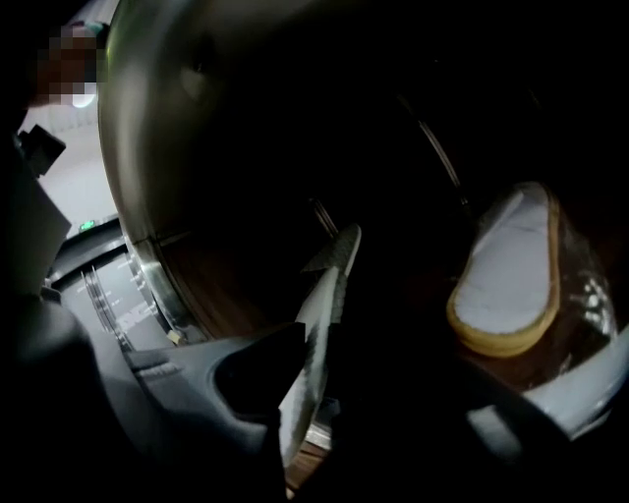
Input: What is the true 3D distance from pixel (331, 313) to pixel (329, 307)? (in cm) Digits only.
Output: 0.5
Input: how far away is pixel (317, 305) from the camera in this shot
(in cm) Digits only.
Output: 11.2
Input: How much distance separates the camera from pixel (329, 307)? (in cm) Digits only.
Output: 10.8
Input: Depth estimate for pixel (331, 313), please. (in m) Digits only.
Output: 0.106
